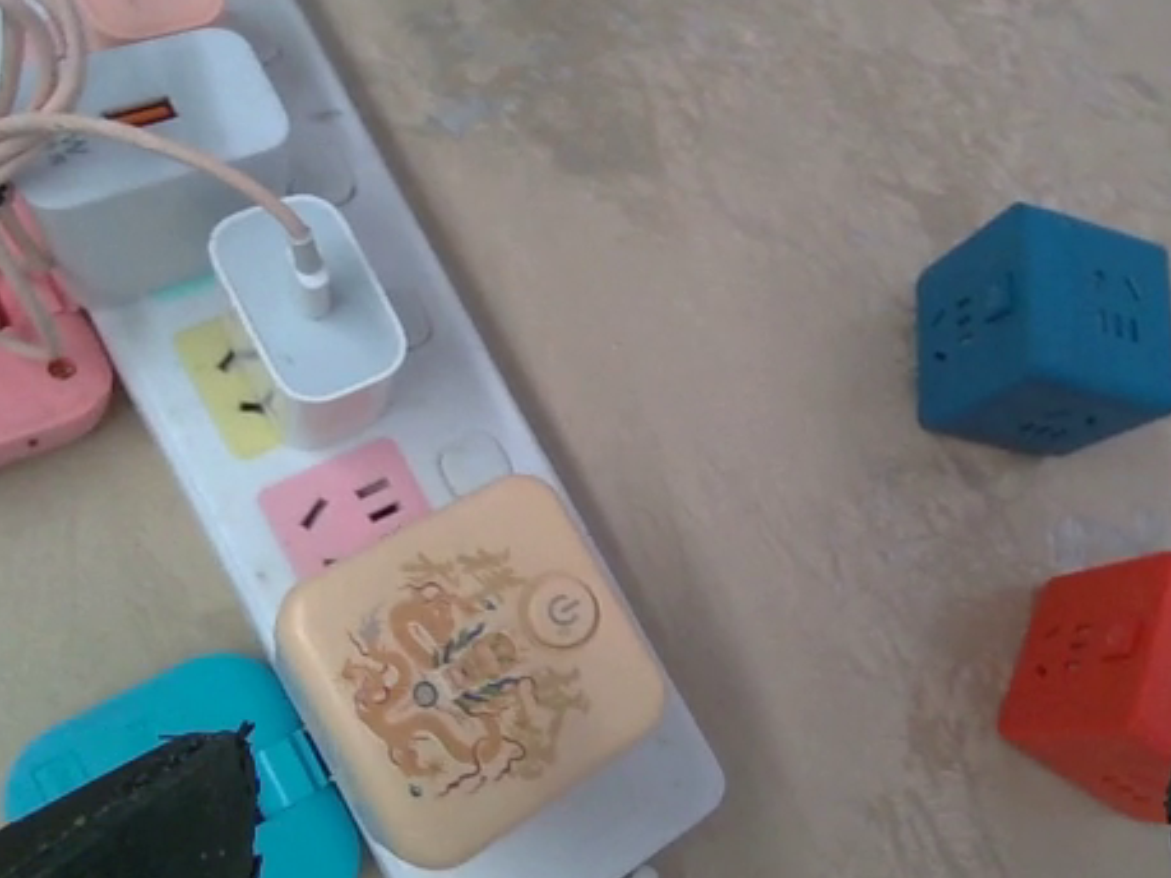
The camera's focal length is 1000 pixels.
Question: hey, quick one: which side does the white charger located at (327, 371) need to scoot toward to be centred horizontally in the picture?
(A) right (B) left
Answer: (A)

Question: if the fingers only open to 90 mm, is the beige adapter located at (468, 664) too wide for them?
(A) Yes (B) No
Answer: (B)

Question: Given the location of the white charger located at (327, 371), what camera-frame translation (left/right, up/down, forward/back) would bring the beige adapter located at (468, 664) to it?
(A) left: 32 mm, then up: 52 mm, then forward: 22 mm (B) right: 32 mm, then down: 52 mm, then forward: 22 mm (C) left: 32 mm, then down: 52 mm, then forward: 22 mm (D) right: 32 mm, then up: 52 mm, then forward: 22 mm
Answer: (A)

